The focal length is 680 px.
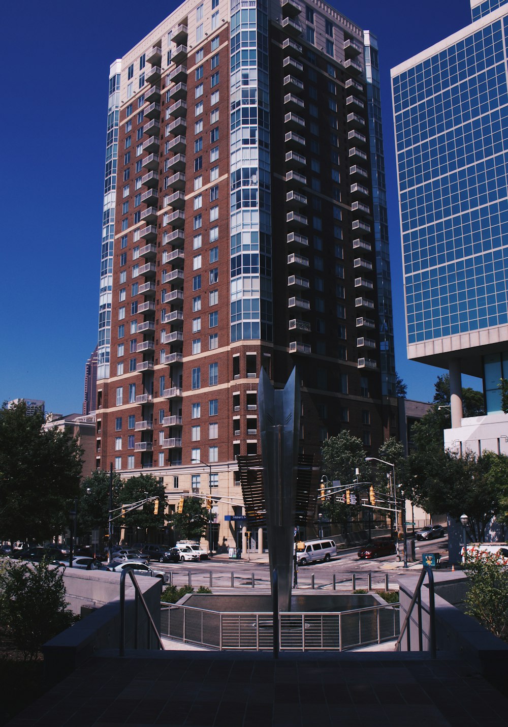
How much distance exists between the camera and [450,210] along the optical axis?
62.0m

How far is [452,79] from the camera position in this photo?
209 feet

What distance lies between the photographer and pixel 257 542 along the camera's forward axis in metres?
72.6

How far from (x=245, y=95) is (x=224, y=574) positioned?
55082mm

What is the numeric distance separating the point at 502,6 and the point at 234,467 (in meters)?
50.6

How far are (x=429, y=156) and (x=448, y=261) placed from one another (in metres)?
11.0

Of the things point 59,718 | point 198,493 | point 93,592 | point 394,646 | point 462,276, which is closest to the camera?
point 59,718

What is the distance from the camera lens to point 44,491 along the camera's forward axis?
1398 inches

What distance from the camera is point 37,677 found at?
1017 cm

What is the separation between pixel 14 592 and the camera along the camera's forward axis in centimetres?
1446

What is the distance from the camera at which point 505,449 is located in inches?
2131

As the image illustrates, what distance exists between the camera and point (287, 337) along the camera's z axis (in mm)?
77375

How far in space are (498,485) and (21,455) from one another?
24.0m

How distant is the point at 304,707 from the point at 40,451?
2971 centimetres

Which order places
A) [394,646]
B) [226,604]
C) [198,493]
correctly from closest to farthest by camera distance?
[394,646] < [226,604] < [198,493]

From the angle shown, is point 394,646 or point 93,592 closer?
point 394,646

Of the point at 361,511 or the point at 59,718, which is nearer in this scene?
the point at 59,718

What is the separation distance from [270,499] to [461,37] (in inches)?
2191

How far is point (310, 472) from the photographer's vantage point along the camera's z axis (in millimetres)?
25141

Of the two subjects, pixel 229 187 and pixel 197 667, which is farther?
pixel 229 187

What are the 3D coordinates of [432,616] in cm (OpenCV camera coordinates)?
(286, 406, 1090)

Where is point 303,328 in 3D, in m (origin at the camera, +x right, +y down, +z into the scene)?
(5.60, -4.04, 77.56)

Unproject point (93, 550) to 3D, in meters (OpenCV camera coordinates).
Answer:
(-16.63, 19.36, 70.19)
